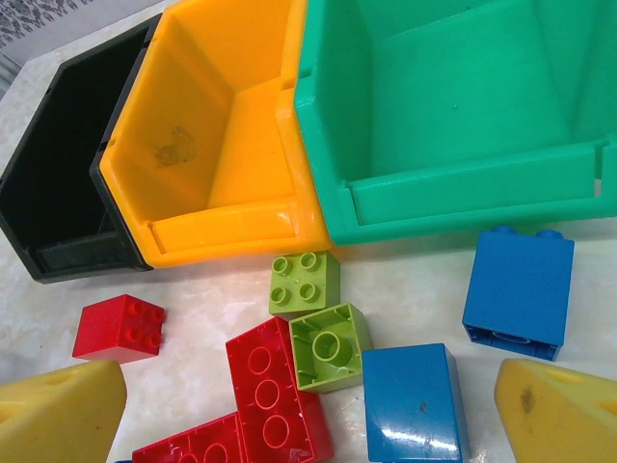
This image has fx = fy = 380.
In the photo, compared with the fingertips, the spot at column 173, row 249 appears higher.
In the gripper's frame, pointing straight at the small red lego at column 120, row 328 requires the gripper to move down.
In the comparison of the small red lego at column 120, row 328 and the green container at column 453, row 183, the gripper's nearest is the green container.
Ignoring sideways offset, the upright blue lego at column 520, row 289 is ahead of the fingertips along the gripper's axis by 44 mm.
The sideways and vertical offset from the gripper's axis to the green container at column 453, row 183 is 58 mm right and 25 mm up.
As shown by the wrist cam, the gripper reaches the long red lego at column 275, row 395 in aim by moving down.
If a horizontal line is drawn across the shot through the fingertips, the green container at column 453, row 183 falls above it.
